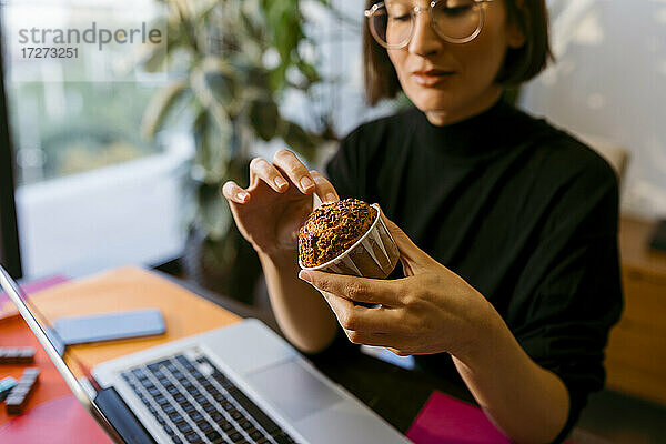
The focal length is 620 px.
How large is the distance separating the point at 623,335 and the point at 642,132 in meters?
0.81

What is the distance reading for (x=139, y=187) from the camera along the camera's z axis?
10.5 ft

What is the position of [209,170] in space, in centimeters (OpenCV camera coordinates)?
(-45, -19, 222)

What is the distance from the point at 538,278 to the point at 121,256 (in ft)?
7.95

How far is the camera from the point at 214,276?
8.38 feet

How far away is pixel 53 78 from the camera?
2285mm

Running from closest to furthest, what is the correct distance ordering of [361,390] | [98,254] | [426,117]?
1. [361,390]
2. [426,117]
3. [98,254]

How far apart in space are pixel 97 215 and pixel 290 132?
132cm

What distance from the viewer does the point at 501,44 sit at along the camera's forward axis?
1004mm

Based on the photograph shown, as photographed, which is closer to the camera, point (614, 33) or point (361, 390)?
point (361, 390)

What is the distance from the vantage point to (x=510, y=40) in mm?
1036

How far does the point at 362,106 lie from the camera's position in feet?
9.50

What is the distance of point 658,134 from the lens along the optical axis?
7.65 ft

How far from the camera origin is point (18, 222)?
226cm

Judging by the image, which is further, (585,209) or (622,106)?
(622,106)

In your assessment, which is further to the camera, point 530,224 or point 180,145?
point 180,145

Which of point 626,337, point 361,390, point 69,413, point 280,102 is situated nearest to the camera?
point 69,413

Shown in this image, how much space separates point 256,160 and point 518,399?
0.46 meters

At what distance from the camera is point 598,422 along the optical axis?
2.07m

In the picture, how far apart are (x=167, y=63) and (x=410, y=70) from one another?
147cm

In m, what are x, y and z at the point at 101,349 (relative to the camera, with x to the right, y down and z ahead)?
(-0.38, 0.21, 1.00)

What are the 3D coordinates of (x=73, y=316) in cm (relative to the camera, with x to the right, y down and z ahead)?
(-46, 17, 110)

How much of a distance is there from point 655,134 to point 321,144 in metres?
1.29
